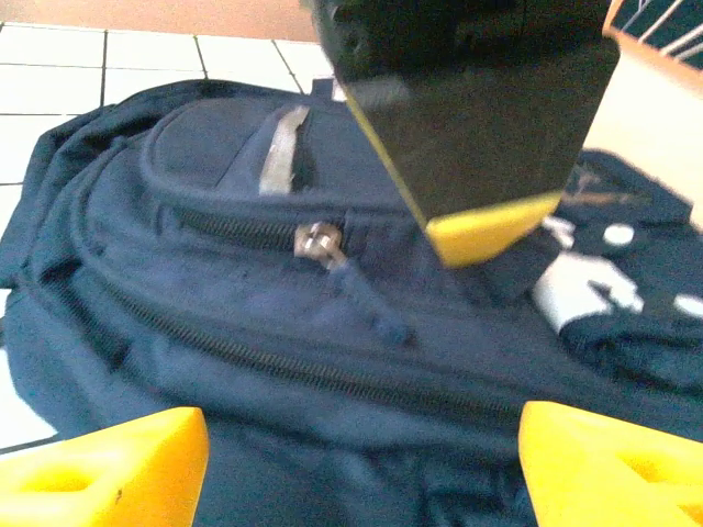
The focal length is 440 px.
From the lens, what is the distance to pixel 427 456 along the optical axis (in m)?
0.14

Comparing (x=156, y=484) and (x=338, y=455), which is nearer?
(x=156, y=484)

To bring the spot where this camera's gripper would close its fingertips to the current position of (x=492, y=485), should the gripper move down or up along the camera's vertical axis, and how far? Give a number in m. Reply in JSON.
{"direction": "down", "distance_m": 0.037}

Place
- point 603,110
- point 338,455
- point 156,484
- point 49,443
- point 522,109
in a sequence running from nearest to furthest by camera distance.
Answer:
point 156,484 < point 522,109 < point 338,455 < point 49,443 < point 603,110

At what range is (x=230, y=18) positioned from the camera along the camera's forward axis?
60.2 centimetres

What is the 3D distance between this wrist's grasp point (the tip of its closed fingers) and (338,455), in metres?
0.05

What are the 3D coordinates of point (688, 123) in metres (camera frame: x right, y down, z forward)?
(0.339, -0.146, 0.432)

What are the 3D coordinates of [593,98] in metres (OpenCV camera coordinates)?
(0.053, -0.037, 0.093)

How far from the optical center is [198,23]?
1.895 feet

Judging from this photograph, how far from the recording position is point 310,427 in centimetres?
13.8

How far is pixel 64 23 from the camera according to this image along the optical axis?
50.4 cm

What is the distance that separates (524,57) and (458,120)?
0.02 meters

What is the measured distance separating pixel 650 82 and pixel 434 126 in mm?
506

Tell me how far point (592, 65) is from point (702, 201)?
1.485 ft

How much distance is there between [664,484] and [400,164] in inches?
2.85

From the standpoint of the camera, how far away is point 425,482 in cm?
13.9

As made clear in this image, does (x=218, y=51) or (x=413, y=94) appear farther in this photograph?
(x=218, y=51)

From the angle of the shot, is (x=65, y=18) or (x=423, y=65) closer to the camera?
(x=423, y=65)

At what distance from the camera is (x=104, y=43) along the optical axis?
1.597 feet

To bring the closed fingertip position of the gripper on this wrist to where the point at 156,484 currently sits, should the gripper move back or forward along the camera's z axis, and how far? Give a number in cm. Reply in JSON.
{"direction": "back", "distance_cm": 2.1}

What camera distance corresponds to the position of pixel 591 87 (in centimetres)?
9.2

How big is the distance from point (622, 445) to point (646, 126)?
51.9 cm

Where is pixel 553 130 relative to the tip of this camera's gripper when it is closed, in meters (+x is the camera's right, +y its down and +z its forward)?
(0.043, -0.065, 0.003)

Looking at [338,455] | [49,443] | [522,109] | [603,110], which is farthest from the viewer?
[603,110]

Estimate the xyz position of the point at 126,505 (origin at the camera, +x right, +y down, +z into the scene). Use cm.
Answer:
(-3.3, 3.5, 6.4)

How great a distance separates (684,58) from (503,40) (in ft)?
1.59

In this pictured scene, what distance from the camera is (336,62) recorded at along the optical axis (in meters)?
0.09
